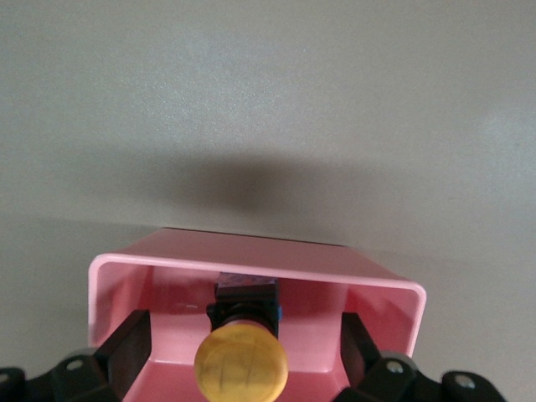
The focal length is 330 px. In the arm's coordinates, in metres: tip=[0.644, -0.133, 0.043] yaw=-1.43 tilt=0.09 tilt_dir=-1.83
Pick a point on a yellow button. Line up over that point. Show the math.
Yellow button: pixel (240, 359)
Going straight down, the gripper lands at: (248, 320)
Error right in the image: about -0.004 m
Error up in the image: about 0.004 m
Image right, in the arm's axes = (cos(yaw), sin(yaw)) = (cos(-1.43), sin(-1.43)) = (0.140, -0.990)
Image up, in the arm's axes = (-sin(yaw), cos(yaw)) = (0.990, 0.140)
Move = error right * image right + error up * image up = -0.004 * (0.140, -0.990) + 0.004 * (0.990, 0.140) = (0.003, 0.005) m
Goal = tip + move = (0.644, -0.133) + (0.003, 0.005) = (0.647, -0.128) m
Distance to move = sqrt(0.003^2 + 0.005^2) = 0.006 m
Lined up already (within 0.02 m)? 0.006 < 0.02, so yes
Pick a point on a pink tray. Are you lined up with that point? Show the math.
Pink tray: pixel (164, 274)
Going straight down, the gripper lands at: (248, 320)
Error right in the image: about -0.051 m
Error up in the image: about 0.010 m
Image right, in the arm's axes = (cos(yaw), sin(yaw)) = (cos(-1.43), sin(-1.43)) = (0.140, -0.990)
Image up, in the arm's axes = (-sin(yaw), cos(yaw)) = (0.990, 0.140)
Move = error right * image right + error up * image up = -0.051 * (0.140, -0.990) + 0.010 * (0.990, 0.140) = (0.003, 0.052) m
Goal = tip + move = (0.644, -0.133) + (0.003, 0.052) = (0.647, -0.081) m
Distance to move = sqrt(0.003^2 + 0.052^2) = 0.052 m
Lined up (within 0.02 m)? 0.052 >= 0.02, so no
